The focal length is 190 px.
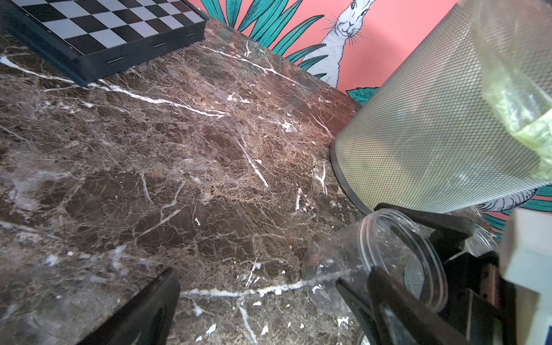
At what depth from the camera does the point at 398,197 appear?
11.85 inches

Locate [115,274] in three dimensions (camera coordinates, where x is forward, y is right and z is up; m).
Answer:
(0.168, -0.136, -0.087)

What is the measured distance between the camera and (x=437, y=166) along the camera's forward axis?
0.255 meters

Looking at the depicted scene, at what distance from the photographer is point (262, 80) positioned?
42.0 cm

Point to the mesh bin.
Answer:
[433, 134]

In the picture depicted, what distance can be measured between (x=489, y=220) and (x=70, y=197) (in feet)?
3.407

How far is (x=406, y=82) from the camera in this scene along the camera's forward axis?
26.9 cm

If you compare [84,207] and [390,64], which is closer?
[84,207]

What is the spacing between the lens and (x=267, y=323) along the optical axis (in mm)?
201

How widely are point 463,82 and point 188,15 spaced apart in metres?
0.420

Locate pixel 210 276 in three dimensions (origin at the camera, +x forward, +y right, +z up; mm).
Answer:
(198, -62, -105)

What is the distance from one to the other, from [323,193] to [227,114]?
202 millimetres

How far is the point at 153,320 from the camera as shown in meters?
0.080

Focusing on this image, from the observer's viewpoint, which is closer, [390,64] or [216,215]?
[216,215]

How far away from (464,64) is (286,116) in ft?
0.846

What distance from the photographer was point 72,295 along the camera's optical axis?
0.496ft

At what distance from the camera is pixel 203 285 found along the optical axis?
19.3cm
